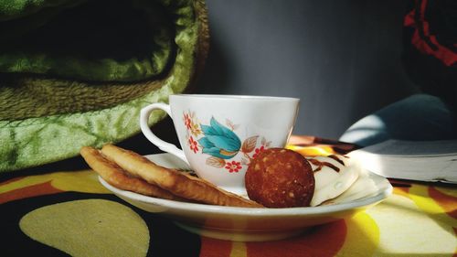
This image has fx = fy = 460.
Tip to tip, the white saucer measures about fourteen centimetres.
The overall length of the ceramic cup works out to nine centimetres.
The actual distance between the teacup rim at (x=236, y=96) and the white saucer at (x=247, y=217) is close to fifteen centimetres.
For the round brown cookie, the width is four centimetres.
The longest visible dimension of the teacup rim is nine centimetres.
